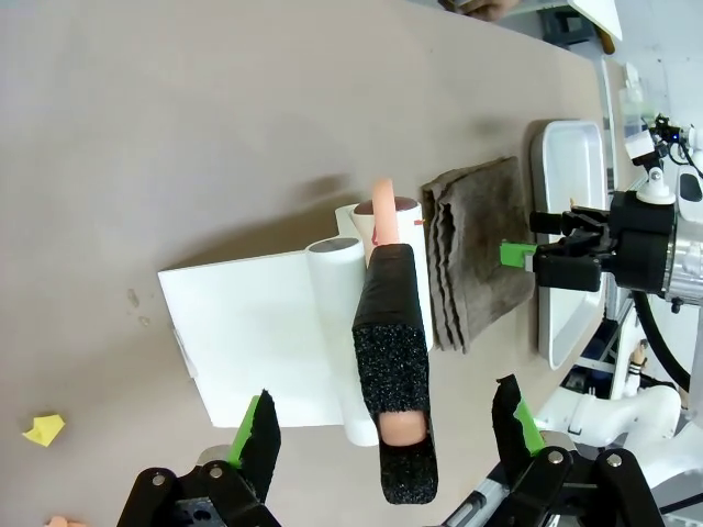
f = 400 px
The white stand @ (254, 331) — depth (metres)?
About 0.198 m
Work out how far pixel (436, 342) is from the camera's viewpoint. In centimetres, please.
About 37.3 cm
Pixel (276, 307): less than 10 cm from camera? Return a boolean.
False
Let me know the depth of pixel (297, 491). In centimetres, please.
About 28.4 cm
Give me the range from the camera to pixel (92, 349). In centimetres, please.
About 17.4 cm
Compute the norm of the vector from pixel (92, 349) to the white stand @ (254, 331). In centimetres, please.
About 9.0 cm
